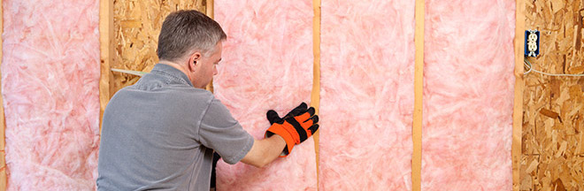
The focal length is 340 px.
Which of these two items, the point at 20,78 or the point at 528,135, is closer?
the point at 20,78

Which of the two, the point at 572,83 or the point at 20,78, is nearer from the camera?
the point at 20,78

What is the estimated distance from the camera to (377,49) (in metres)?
1.91

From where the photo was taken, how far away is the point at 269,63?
182cm

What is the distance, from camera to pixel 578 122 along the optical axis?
7.38 feet

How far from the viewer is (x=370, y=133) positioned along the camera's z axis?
1.92 meters

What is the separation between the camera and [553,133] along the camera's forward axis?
2.24 metres

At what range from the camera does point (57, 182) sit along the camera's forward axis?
6.24 feet

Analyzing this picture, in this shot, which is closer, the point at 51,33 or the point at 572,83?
the point at 51,33

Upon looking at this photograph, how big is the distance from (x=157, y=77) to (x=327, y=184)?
43.9 inches

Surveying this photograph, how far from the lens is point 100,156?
1.30 m

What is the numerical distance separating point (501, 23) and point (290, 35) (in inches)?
49.0

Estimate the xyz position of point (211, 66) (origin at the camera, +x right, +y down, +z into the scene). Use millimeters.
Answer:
(-338, -120, 1403)

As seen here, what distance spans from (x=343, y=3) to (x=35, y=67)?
1757 mm

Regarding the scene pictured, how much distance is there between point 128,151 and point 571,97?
8.74 feet

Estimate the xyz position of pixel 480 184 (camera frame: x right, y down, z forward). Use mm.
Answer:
(1123, 531, 2004)

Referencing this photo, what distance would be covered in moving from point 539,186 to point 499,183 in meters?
0.46

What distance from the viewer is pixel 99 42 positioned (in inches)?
75.8

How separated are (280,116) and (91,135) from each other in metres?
1.11

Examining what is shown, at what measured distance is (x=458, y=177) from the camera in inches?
78.3

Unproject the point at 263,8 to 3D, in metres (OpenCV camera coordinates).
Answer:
(-0.16, -0.47, 1.82)
